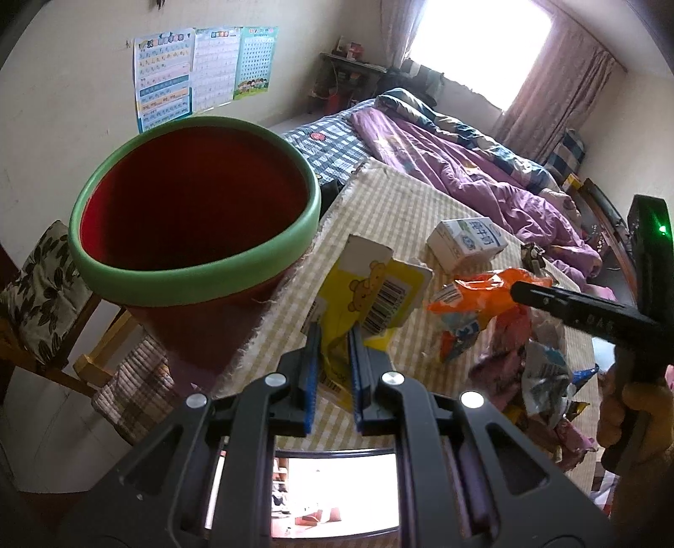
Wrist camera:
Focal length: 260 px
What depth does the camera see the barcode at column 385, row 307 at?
10.7 cm
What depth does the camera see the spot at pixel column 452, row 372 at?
20.5 cm
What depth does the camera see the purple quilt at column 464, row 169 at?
126.1 cm
